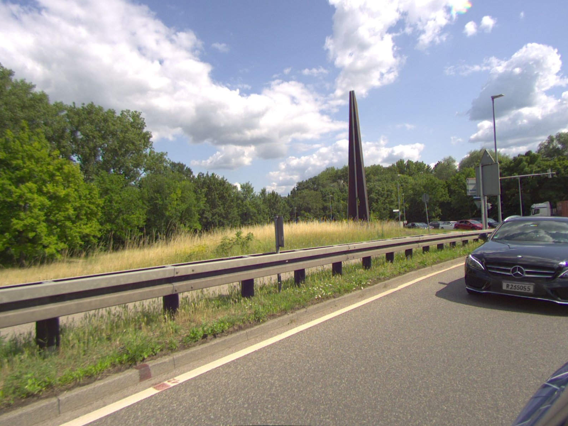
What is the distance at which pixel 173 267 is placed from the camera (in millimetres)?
9197

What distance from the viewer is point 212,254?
1331 cm

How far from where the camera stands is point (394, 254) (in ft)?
30.8

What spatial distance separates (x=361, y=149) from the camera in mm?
30478

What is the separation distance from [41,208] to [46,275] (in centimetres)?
3239

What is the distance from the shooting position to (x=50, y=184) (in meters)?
36.0

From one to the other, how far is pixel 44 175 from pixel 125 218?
14075 millimetres

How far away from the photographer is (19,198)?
112 feet

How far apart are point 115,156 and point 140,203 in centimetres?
2234

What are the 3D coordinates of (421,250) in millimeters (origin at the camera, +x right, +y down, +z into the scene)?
(4468, 1161, 11664)

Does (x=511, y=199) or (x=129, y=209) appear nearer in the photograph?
(x=129, y=209)

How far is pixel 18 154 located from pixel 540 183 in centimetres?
7482

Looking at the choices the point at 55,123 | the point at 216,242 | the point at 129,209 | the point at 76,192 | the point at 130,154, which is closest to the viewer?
the point at 216,242

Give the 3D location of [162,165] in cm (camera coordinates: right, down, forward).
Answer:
(-2756, -1037, 7858)

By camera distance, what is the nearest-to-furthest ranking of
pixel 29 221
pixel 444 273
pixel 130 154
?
pixel 444 273, pixel 29 221, pixel 130 154

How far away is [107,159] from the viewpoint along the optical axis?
67.2 m

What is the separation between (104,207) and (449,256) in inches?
1950

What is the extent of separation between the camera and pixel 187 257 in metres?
12.2

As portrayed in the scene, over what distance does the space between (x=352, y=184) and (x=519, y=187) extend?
4767 cm

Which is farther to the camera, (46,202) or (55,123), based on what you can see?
(55,123)

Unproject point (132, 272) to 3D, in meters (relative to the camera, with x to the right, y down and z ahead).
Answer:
(-4.39, 1.67, 10.09)

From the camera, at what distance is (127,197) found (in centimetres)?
4973

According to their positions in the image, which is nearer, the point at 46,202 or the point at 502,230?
the point at 502,230
